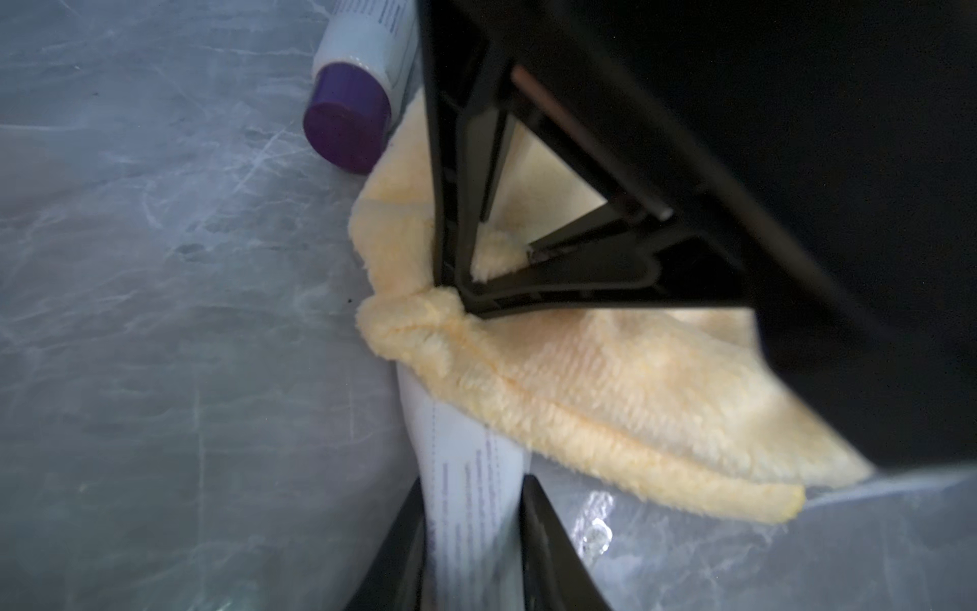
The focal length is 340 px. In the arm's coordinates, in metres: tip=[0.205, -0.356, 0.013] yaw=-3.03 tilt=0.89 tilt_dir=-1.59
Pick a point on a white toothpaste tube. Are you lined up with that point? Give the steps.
White toothpaste tube: pixel (465, 465)
Going straight down, the gripper lands at: (481, 494)
Gap right in the picture ≈ -0.007 m
Gap up in the picture ≈ 0.007 m
Picture right, in the arm's axes = (cos(yaw), sin(yaw)) = (cos(-3.03), sin(-3.03)) = (-0.994, -0.111)
Picture up, in the arm's axes = (-sin(yaw), cos(yaw)) = (0.111, -0.994)
Move = gap right × picture right + gap up × picture up = -0.007 × (-0.994, -0.111) + 0.007 × (0.111, -0.994) = (0.008, -0.006) m
New position = tip + move = (0.205, -0.356) + (0.008, -0.006) = (0.213, -0.362) m
Length of the move = √(0.008² + (-0.006)²) = 0.010 m
Lined up (within 0.02 m)? 0.010 < 0.02, so yes
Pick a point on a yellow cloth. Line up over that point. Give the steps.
Yellow cloth: pixel (607, 380)
Going straight down, the gripper lands at: (481, 494)
Gap right in the picture ≈ 0.026 m
Gap up in the picture ≈ 0.024 m
Picture right, in the arm's axes = (cos(yaw), sin(yaw)) = (cos(-3.03), sin(-3.03)) = (-0.994, -0.111)
Picture up, in the arm's axes = (-sin(yaw), cos(yaw)) = (0.111, -0.994)
Move = gap right × picture right + gap up × picture up = 0.026 × (-0.994, -0.111) + 0.024 × (0.111, -0.994) = (-0.023, -0.027) m
New position = tip + move = (0.205, -0.356) + (-0.023, -0.027) = (0.182, -0.383) m
Length of the move = √((-0.023)² + (-0.027)²) = 0.035 m
Lined up before the move (within 0.02 m)? 0.035 ≥ 0.02, so no
